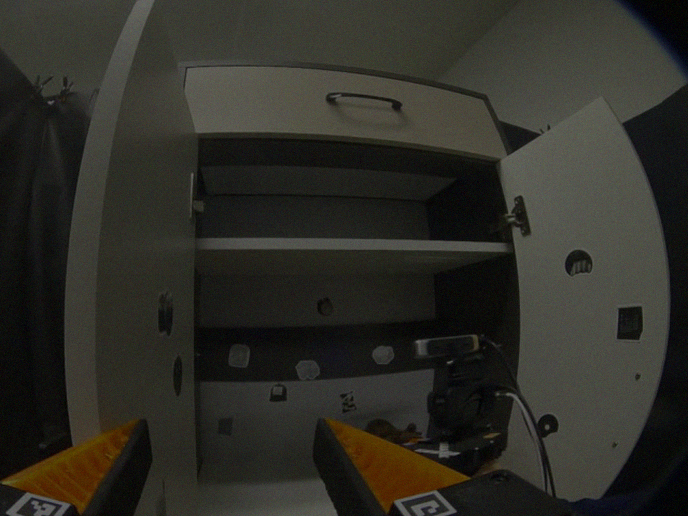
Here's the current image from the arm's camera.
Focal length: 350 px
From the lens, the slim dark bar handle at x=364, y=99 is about 50.2 cm away.
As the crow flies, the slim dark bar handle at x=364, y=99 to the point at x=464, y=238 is 35.6 cm.
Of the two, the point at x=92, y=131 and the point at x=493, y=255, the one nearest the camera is the point at x=92, y=131.
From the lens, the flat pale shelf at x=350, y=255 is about 50.8 cm away.
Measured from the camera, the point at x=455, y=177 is 63.2 cm away.
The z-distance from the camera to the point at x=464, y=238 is 67.6 cm.
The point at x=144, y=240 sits 17.2 cm from the camera.
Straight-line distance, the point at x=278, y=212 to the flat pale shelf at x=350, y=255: 26.5 cm.
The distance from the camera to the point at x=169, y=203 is 23.5 cm.
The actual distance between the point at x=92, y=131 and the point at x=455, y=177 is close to 62.4 cm.
